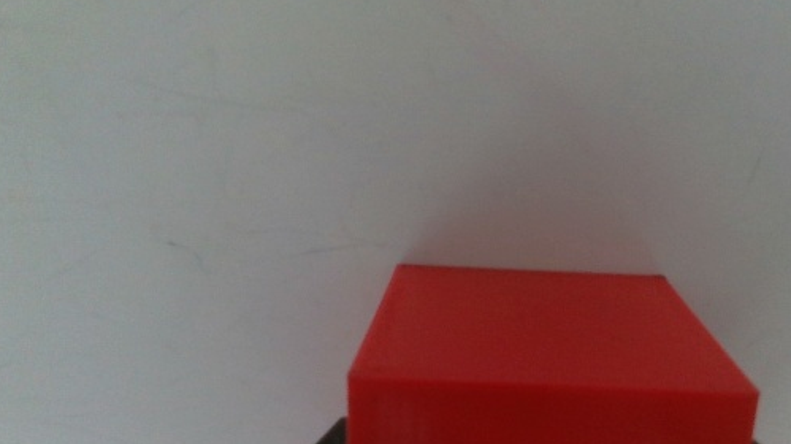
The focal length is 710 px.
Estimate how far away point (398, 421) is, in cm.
8.4
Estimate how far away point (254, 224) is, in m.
0.129
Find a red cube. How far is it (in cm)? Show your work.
Position in the image: (546, 416)
Opposite edges: (347, 415), (755, 415)
Span in pixels = 755 - 347 = 408 px
Actual span ≈ 4.8 cm
Distance from the camera = focal length · actual span / span in pixels = 710 · 4.8 / 408 = 8.4 cm
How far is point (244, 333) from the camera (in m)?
0.134
